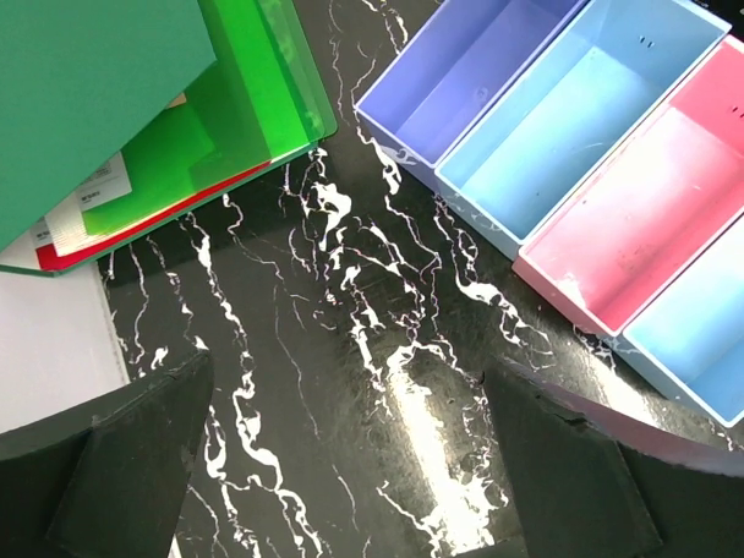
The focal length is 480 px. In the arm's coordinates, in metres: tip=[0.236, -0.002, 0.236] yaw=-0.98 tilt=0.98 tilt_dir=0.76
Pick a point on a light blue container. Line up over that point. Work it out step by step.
Light blue container: pixel (625, 52)
Going straight down, the gripper lands at: (425, 351)
Offset right in the image ~ 0.145 m
Offset up in the image ~ 0.213 m
Image right, in the arm's axes = (cos(yaw), sin(yaw)) = (cos(-0.98), sin(-0.98)) = (0.557, -0.830)
Image up, in the arm's axes = (-sin(yaw), cos(yaw)) = (0.830, 0.557)
Move = offset right * image right + offset up * image up = 0.145 * (0.557, -0.830) + 0.213 * (0.830, 0.557) = (0.258, -0.002) m
New position = tip + move = (0.236, -0.002) + (0.258, -0.002) = (0.494, -0.004) m
Distance to move = sqrt(0.258**2 + (-0.002)**2) = 0.258 m
Lined up before moving (within 0.02 m)? 0.258 >= 0.02, so no
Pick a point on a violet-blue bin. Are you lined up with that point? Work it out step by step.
Violet-blue bin: pixel (476, 45)
Going straight down, the gripper lands at: (425, 351)
Offset right in the image ~ 0.043 m
Offset up in the image ~ 0.241 m
Image right, in the arm's axes = (cos(yaw), sin(yaw)) = (cos(-0.98), sin(-0.98)) = (0.557, -0.830)
Image up, in the arm's axes = (-sin(yaw), cos(yaw)) = (0.830, 0.557)
Move = offset right * image right + offset up * image up = 0.043 * (0.557, -0.830) + 0.241 * (0.830, 0.557) = (0.224, 0.099) m
New position = tip + move = (0.236, -0.002) + (0.224, 0.099) = (0.460, 0.097) m
Distance to move = sqrt(0.224**2 + 0.099**2) = 0.245 m
Lined up (within 0.02 m)? 0.245 >= 0.02, so no
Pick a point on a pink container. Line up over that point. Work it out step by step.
Pink container: pixel (666, 192)
Going straight down, the gripper lands at: (425, 351)
Offset right in the image ~ 0.171 m
Offset up in the image ~ 0.113 m
Image right, in the arm's axes = (cos(yaw), sin(yaw)) = (cos(-0.98), sin(-0.98)) = (0.557, -0.830)
Image up, in the arm's axes = (-sin(yaw), cos(yaw)) = (0.830, 0.557)
Move = offset right * image right + offset up * image up = 0.171 * (0.557, -0.830) + 0.113 * (0.830, 0.557) = (0.189, -0.079) m
New position = tip + move = (0.236, -0.002) + (0.189, -0.079) = (0.425, -0.081) m
Distance to move = sqrt(0.189**2 + (-0.079)**2) = 0.205 m
Lined up before moving (within 0.02 m)? 0.205 >= 0.02, so no
